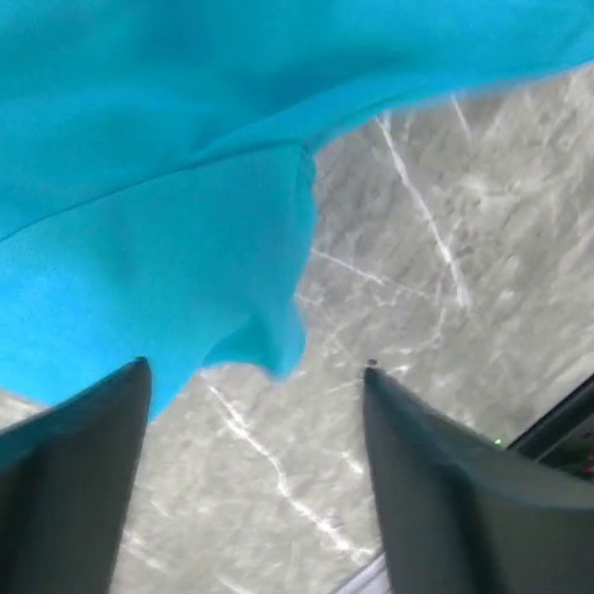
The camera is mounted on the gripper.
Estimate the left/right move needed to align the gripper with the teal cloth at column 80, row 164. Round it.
Left: 0.06 metres
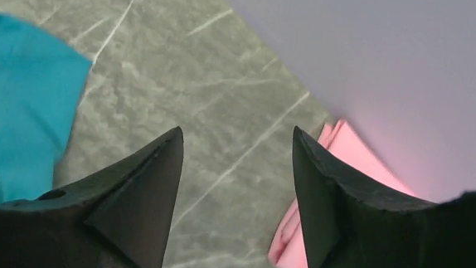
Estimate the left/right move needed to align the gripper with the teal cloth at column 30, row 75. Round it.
Left: 0.17 metres
